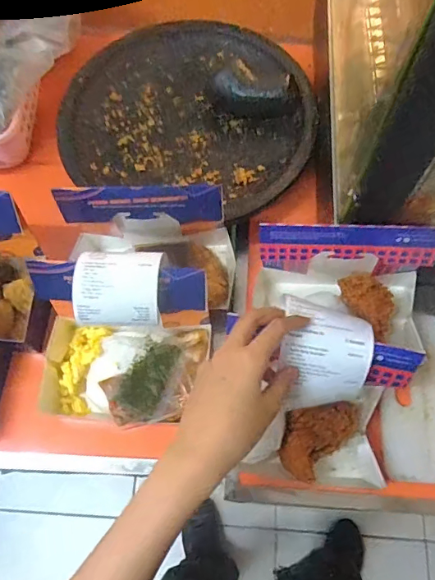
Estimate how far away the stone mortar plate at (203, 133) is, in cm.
65.1
